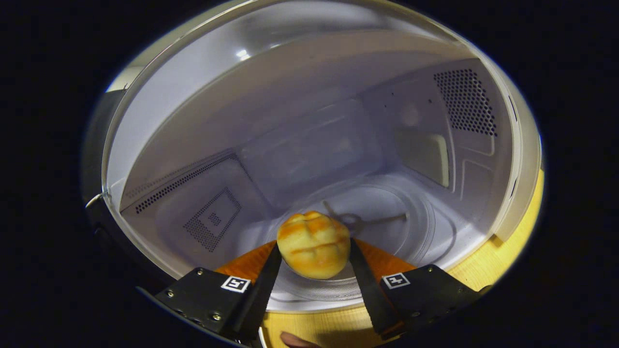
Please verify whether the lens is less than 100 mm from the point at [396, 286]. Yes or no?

yes

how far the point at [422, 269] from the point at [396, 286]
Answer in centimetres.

Around 2.5 cm, point to point.

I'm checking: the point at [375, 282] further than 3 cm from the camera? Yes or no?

yes

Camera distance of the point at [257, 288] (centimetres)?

That's 6.6 cm.

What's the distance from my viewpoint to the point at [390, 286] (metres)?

About 0.057 m from the camera.

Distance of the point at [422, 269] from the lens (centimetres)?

The point at [422, 269] sits about 6.3 cm away.

